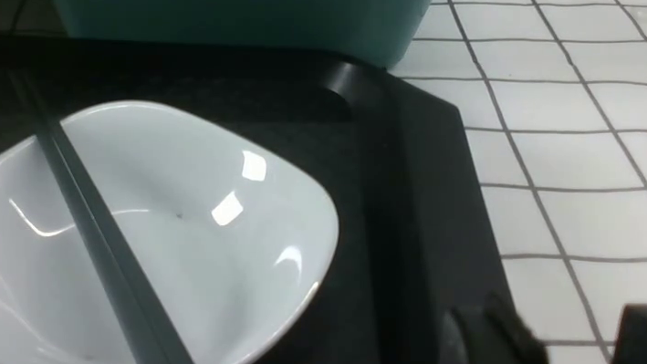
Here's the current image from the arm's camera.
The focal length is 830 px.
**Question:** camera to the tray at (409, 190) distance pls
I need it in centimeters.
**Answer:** Approximately 29.0 cm.

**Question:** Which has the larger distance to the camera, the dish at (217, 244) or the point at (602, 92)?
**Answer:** That would be the point at (602, 92).

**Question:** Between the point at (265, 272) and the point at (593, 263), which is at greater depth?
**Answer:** The farther one is the point at (593, 263).

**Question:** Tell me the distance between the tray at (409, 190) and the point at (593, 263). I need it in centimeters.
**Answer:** Close to 8.1 cm.

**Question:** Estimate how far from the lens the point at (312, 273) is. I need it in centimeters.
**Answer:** I'd estimate 25.8 cm.

